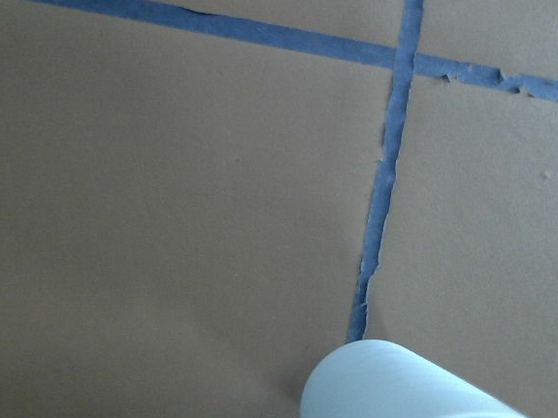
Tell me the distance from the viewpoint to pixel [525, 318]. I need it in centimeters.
23.1

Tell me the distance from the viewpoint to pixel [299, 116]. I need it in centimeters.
21.4

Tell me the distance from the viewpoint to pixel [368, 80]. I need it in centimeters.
21.6

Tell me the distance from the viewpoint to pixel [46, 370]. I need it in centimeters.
20.9

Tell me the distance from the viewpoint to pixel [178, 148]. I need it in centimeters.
21.0

